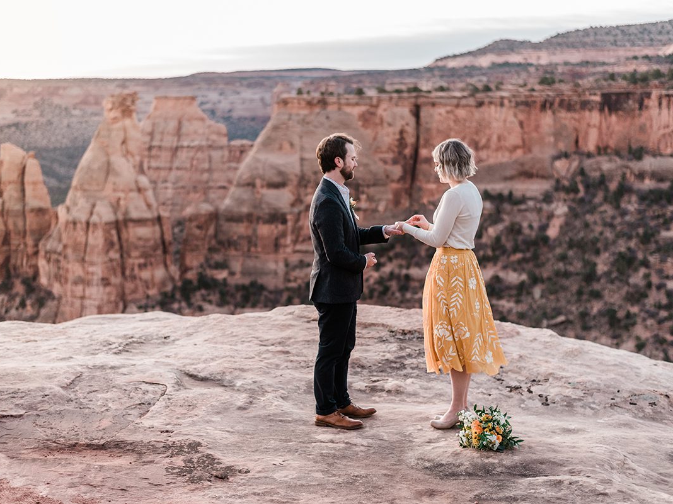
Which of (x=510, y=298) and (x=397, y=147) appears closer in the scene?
(x=510, y=298)

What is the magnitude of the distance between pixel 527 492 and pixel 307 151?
124ft

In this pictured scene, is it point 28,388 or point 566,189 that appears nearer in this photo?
point 28,388

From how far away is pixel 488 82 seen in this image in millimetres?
49997

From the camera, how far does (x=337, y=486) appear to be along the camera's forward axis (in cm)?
507

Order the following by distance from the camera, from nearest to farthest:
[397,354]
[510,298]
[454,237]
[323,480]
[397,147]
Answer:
[323,480], [454,237], [397,354], [510,298], [397,147]

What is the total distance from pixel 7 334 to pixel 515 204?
3120cm

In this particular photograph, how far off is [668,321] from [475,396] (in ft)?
76.5

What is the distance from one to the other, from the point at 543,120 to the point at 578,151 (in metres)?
2.23

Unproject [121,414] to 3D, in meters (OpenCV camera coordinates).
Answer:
(-1.69, 1.28, 6.29)

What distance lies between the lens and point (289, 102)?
42510 mm

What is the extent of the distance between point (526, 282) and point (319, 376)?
29.1 meters

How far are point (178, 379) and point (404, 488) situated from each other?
114 inches

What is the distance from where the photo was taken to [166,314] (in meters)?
11.5

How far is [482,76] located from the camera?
211 ft

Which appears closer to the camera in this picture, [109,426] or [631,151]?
[109,426]

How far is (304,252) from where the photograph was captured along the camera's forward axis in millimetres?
41580

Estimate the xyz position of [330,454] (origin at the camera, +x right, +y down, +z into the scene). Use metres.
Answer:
(-0.04, 1.42, 5.62)

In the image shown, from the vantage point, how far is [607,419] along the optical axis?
7.35 meters

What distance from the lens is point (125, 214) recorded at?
128 feet

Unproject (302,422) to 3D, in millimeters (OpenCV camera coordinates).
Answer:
(-272, 1354, 6381)

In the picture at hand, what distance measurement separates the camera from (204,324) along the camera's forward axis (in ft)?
32.6

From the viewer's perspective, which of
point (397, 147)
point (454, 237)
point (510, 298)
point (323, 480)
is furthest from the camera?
point (397, 147)
